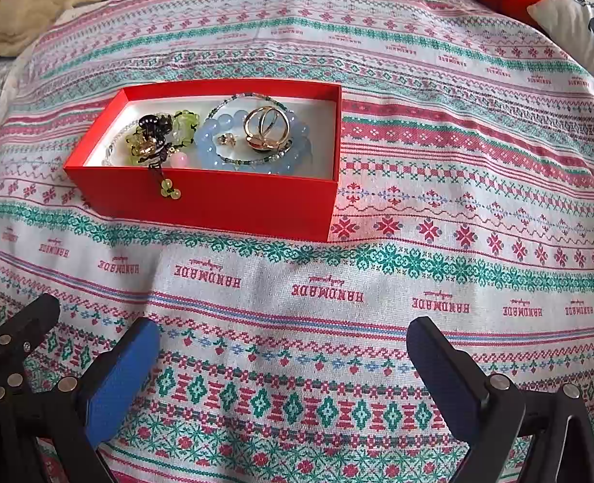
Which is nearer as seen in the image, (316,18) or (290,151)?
(290,151)

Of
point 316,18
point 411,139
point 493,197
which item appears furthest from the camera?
point 316,18

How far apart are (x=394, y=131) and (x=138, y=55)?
12.74 inches

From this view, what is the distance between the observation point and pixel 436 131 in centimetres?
23.1

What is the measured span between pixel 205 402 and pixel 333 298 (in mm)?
94

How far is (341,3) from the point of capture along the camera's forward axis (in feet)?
1.04

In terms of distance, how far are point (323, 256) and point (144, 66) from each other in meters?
0.31

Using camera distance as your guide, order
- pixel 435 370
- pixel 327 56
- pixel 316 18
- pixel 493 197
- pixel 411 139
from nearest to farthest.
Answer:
pixel 435 370 < pixel 493 197 < pixel 411 139 < pixel 327 56 < pixel 316 18

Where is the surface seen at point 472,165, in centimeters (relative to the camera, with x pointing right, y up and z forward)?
(14.8, 6.3, 21.1)

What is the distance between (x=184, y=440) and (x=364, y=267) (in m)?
0.14

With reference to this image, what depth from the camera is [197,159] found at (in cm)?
17.1

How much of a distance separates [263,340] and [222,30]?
1.255ft

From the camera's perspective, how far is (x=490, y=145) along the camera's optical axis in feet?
0.74

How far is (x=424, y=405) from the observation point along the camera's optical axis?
137mm

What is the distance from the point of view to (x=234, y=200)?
0.16 meters

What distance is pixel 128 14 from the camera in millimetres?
333

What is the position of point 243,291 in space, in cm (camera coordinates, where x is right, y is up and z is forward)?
(-3.1, -2.9, 17.2)

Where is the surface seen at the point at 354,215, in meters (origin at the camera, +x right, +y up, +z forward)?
(0.039, 0.017, 0.198)

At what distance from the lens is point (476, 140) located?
223 millimetres

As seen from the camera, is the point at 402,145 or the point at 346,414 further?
the point at 402,145

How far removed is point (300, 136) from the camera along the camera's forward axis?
178 millimetres

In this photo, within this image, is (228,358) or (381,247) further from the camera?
(381,247)

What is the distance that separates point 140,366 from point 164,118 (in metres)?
0.17
